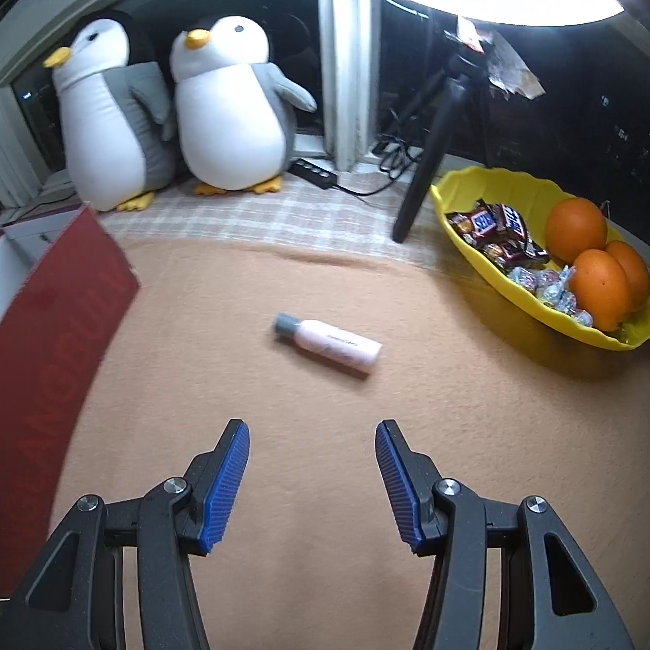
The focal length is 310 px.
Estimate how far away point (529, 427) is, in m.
0.17
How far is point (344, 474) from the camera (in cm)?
17.1
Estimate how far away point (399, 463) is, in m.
0.09
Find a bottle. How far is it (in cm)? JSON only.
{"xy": [347, 348], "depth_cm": 19.0}
